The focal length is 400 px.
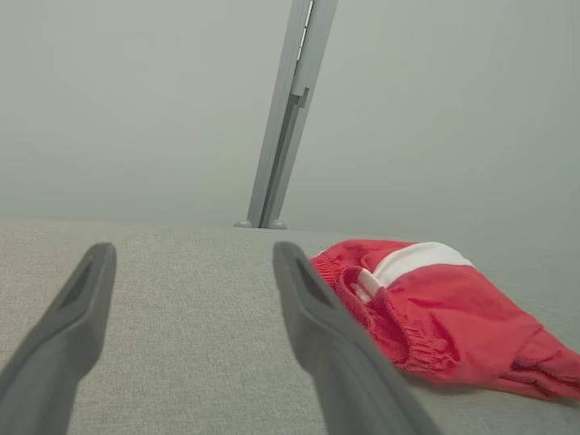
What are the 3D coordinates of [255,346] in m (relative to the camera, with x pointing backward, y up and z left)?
(-0.281, -0.090, 0.024)

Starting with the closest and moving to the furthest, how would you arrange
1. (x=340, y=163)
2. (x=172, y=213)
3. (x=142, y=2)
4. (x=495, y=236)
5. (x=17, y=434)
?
(x=17, y=434) → (x=142, y=2) → (x=172, y=213) → (x=340, y=163) → (x=495, y=236)

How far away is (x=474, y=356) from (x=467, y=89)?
2.069ft

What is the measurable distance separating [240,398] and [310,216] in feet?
1.969

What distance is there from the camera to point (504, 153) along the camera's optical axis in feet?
2.899

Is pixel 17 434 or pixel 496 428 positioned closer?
pixel 17 434

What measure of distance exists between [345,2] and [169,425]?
656 mm

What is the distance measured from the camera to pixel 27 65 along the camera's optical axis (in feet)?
1.693

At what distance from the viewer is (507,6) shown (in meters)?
0.742

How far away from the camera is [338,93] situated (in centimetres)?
72.5

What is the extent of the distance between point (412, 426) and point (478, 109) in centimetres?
85.5

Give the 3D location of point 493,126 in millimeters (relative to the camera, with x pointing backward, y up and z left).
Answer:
(-847, 175, -380)

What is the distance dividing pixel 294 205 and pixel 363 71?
0.272 metres

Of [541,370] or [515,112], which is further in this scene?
[515,112]

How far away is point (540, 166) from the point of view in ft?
3.034

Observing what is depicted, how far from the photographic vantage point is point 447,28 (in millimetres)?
728

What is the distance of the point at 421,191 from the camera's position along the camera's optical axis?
0.872 metres

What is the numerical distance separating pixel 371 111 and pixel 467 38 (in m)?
0.199

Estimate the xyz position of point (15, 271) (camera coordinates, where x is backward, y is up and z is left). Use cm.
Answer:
(-28.8, -4.6, 22.1)

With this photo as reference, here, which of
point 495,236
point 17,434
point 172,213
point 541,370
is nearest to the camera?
point 17,434

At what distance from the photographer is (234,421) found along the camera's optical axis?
22.6 centimetres

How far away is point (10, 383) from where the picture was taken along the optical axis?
0.184 feet

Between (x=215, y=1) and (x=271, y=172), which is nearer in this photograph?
(x=215, y=1)
